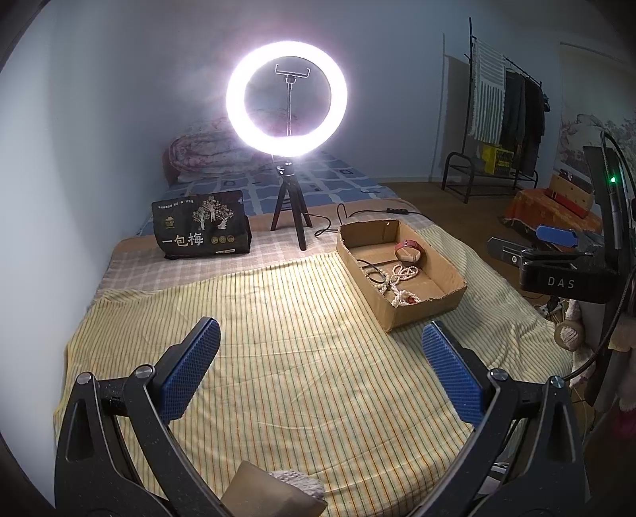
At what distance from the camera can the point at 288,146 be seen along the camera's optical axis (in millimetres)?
497

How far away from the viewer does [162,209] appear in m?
0.489

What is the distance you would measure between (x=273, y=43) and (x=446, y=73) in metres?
2.210

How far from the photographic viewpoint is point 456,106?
1.831m

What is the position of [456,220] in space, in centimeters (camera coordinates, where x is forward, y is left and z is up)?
(150.9, -96.3, 21.2)

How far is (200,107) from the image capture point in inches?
48.55

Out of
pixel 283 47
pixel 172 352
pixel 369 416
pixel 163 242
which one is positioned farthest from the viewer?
pixel 163 242

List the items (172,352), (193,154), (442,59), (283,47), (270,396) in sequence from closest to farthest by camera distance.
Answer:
(172,352) → (270,396) → (283,47) → (193,154) → (442,59)

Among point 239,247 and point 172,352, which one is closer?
point 172,352

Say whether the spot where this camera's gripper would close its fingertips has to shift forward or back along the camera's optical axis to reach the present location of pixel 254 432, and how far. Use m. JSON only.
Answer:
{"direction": "forward", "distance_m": 0.106}

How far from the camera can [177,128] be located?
1.226 metres

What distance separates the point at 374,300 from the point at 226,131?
110.8 centimetres

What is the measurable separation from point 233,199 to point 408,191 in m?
1.748

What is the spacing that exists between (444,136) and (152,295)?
2.529 metres

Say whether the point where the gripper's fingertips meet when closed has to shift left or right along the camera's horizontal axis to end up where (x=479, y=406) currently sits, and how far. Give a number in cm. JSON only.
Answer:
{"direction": "right", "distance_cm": 5.3}

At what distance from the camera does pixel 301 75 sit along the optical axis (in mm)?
407

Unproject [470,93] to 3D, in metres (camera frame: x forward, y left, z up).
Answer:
(1.396, -1.230, 1.274)

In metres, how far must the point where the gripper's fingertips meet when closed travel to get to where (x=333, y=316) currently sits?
0.284

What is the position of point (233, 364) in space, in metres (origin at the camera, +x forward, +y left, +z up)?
(0.319, 0.126, -0.168)

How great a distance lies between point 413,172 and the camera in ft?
6.985

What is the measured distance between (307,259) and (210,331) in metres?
0.427

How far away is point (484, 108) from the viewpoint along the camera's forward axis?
1474 mm

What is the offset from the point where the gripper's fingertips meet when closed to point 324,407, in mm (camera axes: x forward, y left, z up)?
(140, -8, -168)

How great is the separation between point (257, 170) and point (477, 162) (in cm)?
184.7

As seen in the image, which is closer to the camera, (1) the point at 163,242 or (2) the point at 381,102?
(1) the point at 163,242

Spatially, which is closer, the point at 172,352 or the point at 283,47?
the point at 172,352

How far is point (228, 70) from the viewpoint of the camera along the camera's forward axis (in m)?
1.163
